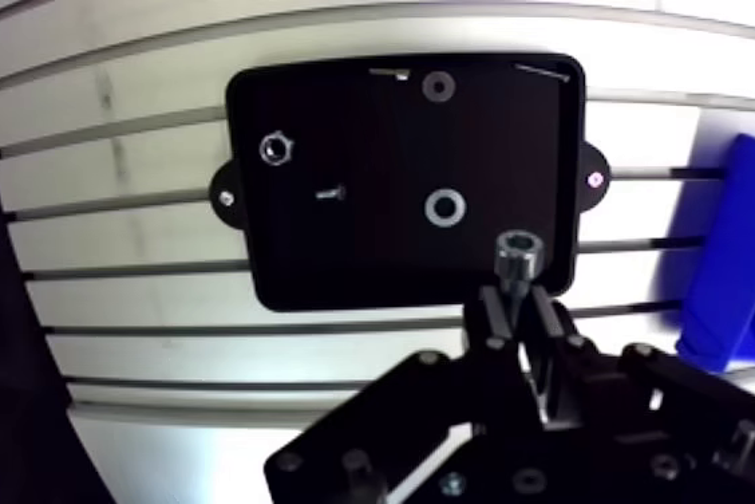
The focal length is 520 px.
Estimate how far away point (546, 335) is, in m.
0.14
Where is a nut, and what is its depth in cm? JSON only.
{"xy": [275, 146], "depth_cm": 28.0}
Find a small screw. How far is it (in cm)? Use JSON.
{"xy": [331, 195], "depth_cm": 29.3}
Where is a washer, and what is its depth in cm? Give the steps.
Location: (446, 208)
Edges: (425, 207), (466, 207)
Span in pixels = 466 − 425 = 41 px
True span ≈ 2.5 cm
Distance = focal length × true span / span in pixels = 520 × 2.5 / 41 = 31.7 cm
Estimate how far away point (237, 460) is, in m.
0.38
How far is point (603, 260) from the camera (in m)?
0.33
